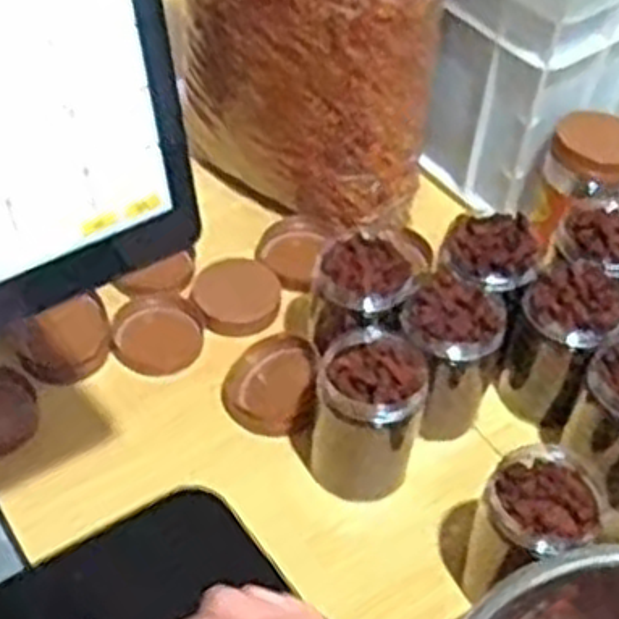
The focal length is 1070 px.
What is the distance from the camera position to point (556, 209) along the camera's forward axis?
3.271 feet

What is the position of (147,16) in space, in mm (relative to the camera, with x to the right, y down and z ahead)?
(-78, -140, 520)

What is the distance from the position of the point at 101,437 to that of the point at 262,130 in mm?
314

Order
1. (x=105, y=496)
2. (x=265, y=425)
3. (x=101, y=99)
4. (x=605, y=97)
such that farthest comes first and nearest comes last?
(x=605, y=97)
(x=265, y=425)
(x=105, y=496)
(x=101, y=99)

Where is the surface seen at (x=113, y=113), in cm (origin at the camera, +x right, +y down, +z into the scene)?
(-9.7, -9.7, 53.2)

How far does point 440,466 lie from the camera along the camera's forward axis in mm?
893

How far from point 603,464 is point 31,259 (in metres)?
0.49

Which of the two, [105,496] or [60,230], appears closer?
[60,230]

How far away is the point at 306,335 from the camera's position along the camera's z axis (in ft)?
2.98

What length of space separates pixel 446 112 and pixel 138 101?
1.796ft

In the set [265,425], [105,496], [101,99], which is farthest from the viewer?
[265,425]

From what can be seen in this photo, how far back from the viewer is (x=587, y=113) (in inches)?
38.25

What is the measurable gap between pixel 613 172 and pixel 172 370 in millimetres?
425

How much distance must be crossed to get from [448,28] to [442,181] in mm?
164

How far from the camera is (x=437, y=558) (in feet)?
2.67

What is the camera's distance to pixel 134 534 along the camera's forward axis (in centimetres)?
77.2

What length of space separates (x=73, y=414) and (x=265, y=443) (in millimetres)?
167

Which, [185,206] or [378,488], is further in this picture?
[378,488]

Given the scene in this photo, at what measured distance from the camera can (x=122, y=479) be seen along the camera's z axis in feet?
2.69

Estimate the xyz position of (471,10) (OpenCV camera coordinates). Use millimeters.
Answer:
(137, -254, 938)

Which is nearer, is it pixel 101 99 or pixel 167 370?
pixel 101 99

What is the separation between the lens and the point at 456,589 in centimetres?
79.5

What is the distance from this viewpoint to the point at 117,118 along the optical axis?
53.3 cm
